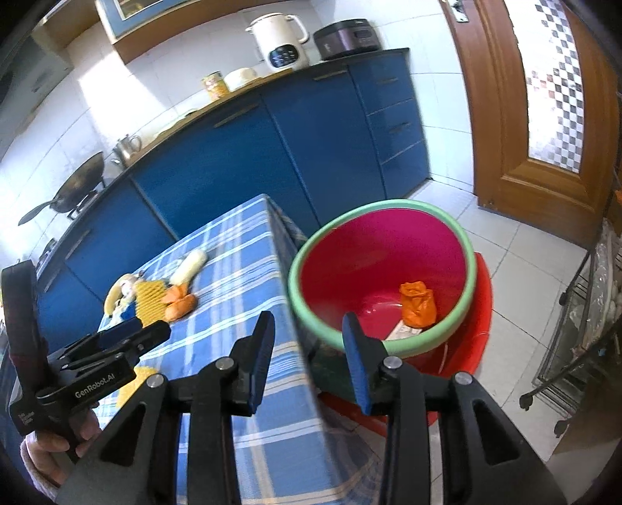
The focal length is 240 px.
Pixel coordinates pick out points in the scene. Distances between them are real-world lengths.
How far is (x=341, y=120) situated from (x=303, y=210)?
0.382m

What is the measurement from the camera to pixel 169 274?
17.38 inches

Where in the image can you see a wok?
[74, 186]

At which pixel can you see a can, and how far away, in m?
(214, 86), 0.616 m

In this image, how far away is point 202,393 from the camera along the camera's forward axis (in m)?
0.061

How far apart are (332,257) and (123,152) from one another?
102.0 cm

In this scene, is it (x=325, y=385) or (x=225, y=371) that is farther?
(x=325, y=385)

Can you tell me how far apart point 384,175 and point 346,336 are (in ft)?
3.490

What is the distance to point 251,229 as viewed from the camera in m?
0.434

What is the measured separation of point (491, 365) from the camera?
0.508 meters

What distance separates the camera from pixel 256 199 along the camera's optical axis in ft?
1.749

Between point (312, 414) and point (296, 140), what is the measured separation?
783 mm

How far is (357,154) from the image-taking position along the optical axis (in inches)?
35.29

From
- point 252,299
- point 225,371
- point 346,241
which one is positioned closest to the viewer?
point 225,371

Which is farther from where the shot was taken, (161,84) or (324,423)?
(161,84)

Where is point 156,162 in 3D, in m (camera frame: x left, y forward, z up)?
(0.443, 0.545, 0.273)

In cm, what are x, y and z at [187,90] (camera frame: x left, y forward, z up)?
(58.9, 83.0, 80.4)

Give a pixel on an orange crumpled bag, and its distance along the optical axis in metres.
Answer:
(418, 303), 0.405 metres

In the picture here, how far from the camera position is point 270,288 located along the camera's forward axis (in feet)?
0.992

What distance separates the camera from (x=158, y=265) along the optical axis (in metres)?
0.500
